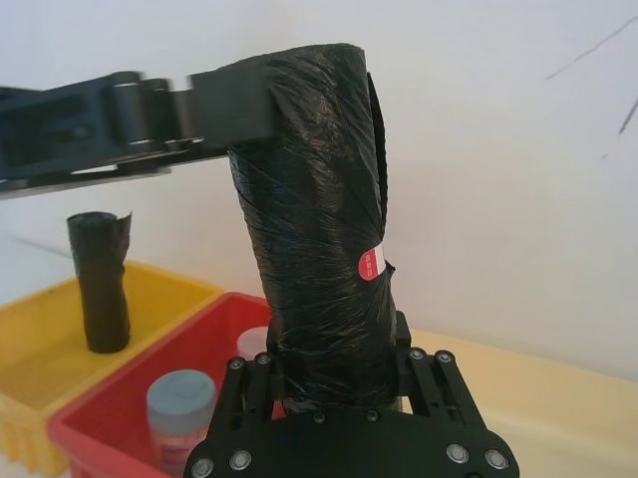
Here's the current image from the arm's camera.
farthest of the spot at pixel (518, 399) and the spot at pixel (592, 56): The spot at pixel (518, 399).
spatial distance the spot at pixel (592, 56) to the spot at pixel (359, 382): 366 mm.
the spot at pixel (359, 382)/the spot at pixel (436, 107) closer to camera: The spot at pixel (359, 382).
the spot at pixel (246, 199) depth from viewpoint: 134 mm.
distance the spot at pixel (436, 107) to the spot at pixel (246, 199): 334 mm.
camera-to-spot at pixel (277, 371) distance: 149 mm.
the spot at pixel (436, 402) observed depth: 133 mm.
